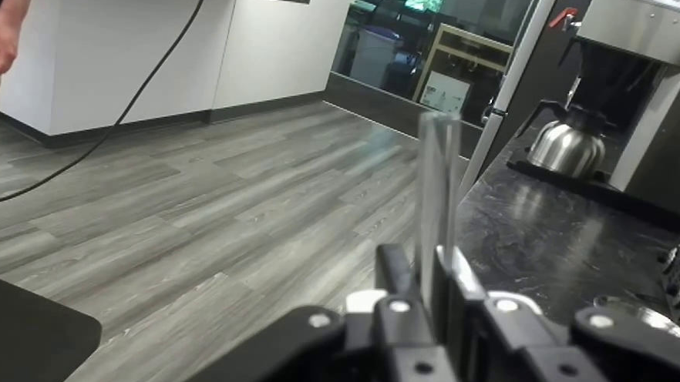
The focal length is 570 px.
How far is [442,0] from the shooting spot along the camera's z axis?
4785 mm

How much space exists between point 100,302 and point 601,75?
1587mm

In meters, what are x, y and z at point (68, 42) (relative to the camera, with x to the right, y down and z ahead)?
(-1.202, -0.655, 2.496)

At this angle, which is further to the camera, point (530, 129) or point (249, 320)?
point (249, 320)

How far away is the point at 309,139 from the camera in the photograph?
13.081 feet

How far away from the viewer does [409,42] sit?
16.240ft

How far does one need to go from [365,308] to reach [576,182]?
4.217 ft

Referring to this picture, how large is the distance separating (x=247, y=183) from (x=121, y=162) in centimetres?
64.0

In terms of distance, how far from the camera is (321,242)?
2606mm

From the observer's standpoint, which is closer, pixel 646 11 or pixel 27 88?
pixel 646 11

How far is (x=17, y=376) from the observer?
1.374ft

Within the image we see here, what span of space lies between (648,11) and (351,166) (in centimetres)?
255.5

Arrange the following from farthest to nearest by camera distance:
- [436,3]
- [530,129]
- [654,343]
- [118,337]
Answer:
[436,3] → [118,337] → [530,129] → [654,343]

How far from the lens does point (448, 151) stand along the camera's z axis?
0.495 ft

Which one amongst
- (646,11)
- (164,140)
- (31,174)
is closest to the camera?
(646,11)

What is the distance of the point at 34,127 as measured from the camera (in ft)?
8.665

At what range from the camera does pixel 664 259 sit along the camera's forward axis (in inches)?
35.87

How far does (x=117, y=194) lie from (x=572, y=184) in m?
1.919

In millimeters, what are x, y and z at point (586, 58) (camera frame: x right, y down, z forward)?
(567, -306, 1342)

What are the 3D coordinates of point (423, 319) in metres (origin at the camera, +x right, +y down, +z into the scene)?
(0.018, 0.028, 0.122)

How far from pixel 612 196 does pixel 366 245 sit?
1530mm

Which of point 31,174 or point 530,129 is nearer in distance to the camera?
point 530,129

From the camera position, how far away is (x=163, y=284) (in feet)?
6.489
